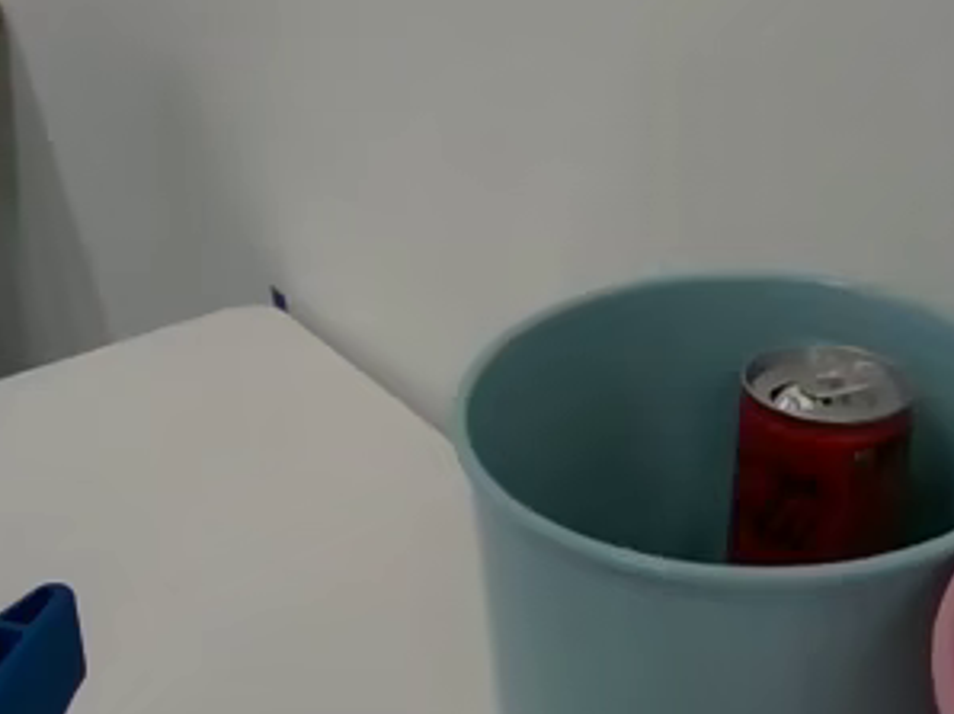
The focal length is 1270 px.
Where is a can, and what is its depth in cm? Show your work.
Location: (817, 453)
Edges: (738, 450), (904, 462)
Size in pixels = sqrt((904 - 738)^2 + (462 - 450)^2) = 166 px
Physical size ≈ 4.9 cm
Distance from the camera = focal length * physical size / size in pixels = 1270 * 4.9 / 166 = 37.5 cm
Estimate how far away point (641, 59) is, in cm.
52.4
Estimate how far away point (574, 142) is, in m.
0.581
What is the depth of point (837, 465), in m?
0.363
